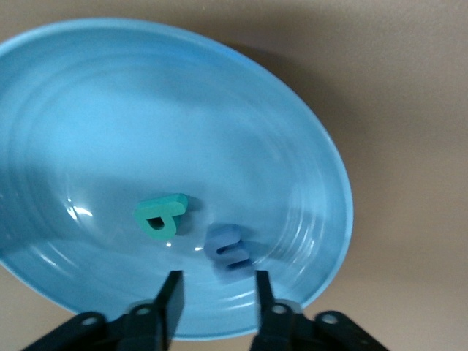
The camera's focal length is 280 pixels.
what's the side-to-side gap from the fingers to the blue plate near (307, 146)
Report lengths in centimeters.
right by 4.2
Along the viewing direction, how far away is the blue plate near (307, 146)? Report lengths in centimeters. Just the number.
12.6
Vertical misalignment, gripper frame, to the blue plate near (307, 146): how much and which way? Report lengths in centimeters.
up by 8.0
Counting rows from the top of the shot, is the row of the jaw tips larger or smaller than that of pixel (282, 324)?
smaller
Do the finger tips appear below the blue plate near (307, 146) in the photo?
yes
